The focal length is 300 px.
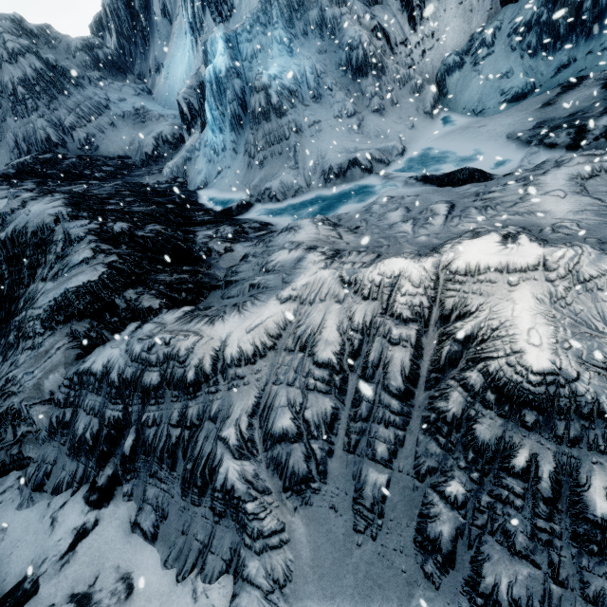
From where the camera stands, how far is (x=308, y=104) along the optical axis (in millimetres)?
10133

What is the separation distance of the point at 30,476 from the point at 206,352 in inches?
140

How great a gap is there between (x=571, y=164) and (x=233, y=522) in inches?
279

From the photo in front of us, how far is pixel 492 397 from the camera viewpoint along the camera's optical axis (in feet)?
8.20

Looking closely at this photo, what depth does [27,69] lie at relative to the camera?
667 inches

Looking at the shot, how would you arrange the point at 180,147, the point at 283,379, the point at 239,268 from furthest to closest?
the point at 180,147 > the point at 239,268 > the point at 283,379

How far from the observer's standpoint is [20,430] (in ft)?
16.3

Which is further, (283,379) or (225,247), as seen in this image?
(225,247)

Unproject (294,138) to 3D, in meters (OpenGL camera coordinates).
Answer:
(-0.29, 5.38, -9.92)

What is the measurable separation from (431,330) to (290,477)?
212cm

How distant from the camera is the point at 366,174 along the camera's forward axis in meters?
8.79

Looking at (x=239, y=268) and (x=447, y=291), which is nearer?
(x=447, y=291)

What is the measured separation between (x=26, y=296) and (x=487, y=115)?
12895mm

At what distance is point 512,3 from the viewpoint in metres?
9.65

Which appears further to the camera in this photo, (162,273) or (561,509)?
(162,273)

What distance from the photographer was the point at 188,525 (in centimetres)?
345

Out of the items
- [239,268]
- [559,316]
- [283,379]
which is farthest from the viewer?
[239,268]

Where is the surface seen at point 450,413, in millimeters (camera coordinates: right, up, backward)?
(1304, -983, -2701)

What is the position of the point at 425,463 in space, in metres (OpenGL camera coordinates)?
(1.11, -1.45, -2.76)

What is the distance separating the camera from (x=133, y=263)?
6.12 meters

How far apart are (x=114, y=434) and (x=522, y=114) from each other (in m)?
11.8

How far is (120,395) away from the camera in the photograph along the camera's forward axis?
4.25 meters

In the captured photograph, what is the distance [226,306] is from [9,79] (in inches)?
901
